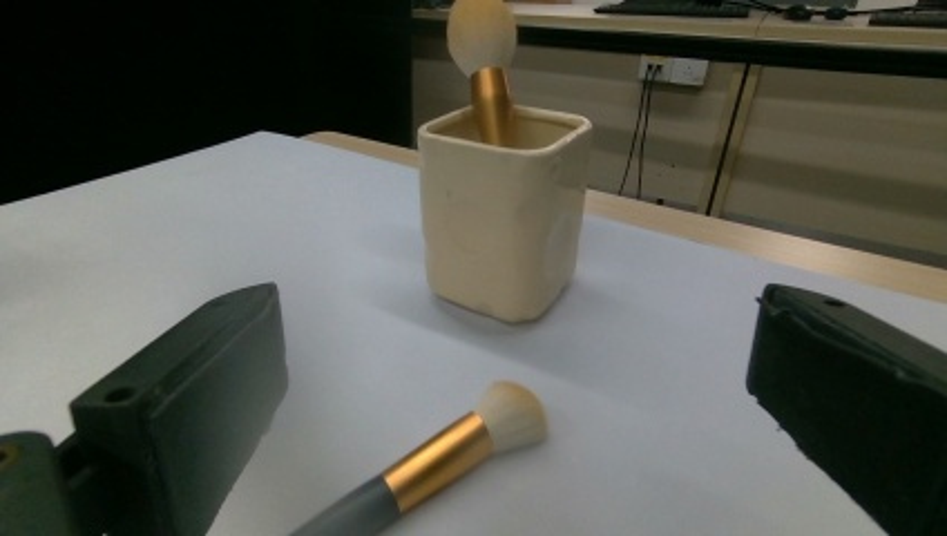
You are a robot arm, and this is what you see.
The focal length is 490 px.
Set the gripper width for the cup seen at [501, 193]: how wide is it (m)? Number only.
0.093
